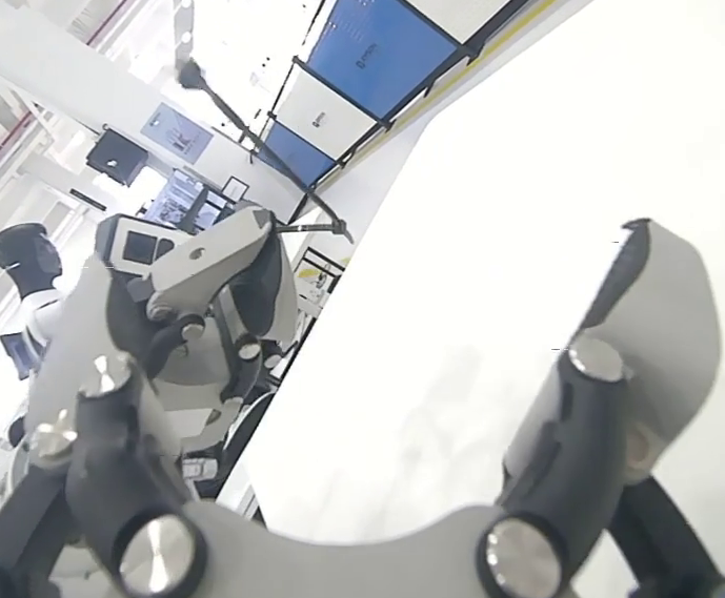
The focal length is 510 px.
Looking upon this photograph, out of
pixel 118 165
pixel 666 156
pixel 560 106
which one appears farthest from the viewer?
pixel 118 165

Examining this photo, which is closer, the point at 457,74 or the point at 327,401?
the point at 327,401

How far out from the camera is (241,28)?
543.9cm

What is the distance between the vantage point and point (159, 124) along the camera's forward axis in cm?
505.3

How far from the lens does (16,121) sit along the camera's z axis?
17.202ft

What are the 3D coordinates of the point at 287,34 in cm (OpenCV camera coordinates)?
(-89.0, -331.6, 546.0)

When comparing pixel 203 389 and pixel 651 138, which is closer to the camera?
pixel 203 389

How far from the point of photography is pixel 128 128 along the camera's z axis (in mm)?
4897

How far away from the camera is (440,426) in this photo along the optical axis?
319mm

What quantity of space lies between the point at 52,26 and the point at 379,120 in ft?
11.163

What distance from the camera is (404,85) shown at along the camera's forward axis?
3.588 meters

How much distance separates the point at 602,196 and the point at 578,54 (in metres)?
0.196

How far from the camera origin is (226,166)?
5.468 m

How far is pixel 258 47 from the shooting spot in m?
5.535

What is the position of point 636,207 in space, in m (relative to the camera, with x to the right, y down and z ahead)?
(0.152, -0.053, 0.259)

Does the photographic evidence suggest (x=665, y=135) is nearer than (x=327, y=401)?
Yes

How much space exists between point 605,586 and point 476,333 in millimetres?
170

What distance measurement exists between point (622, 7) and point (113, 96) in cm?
554.6

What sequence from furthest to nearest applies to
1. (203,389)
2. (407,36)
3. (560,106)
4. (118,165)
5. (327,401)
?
(118,165) > (407,36) > (327,401) > (560,106) > (203,389)

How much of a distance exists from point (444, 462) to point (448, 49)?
10.941ft

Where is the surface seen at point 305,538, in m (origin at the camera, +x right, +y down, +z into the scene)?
(-0.042, 0.181, 0.394)

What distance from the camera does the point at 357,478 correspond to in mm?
373

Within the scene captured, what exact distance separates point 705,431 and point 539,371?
9.0cm
